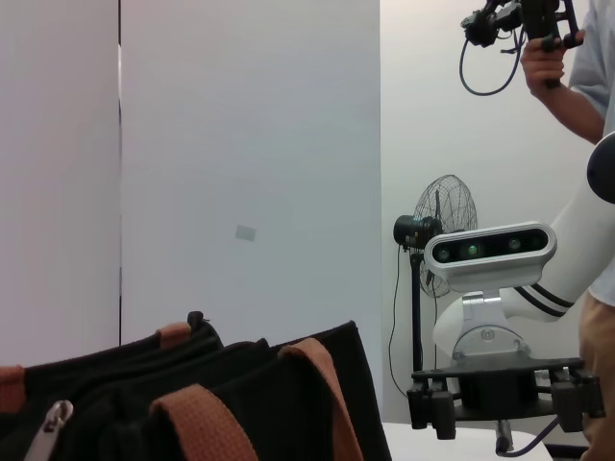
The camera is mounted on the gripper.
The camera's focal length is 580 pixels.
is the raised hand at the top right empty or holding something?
it's holding a black device with a cable.
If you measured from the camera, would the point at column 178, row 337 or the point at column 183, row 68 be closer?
the point at column 178, row 337
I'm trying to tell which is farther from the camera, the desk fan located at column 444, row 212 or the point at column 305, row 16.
the desk fan located at column 444, row 212
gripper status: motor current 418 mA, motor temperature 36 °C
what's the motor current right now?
418 mA
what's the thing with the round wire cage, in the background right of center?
it's a black fan on a stand.
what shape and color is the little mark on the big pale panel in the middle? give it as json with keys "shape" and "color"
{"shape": "rectangle", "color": "gray"}
